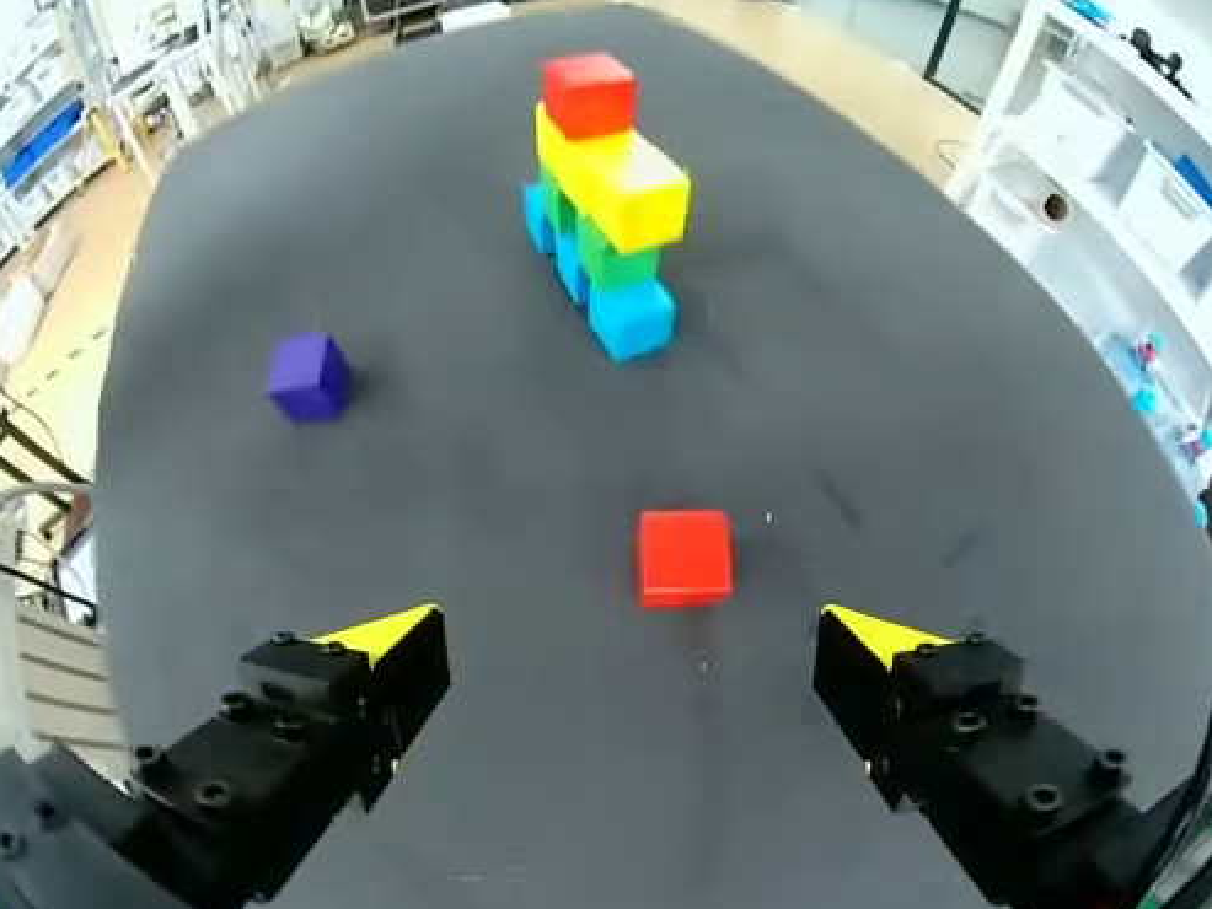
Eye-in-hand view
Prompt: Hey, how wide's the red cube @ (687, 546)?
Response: About 3.1 centimeters.

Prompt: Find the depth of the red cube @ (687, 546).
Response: About 17.5 centimeters.

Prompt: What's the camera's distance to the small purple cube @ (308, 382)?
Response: About 19.4 centimeters.

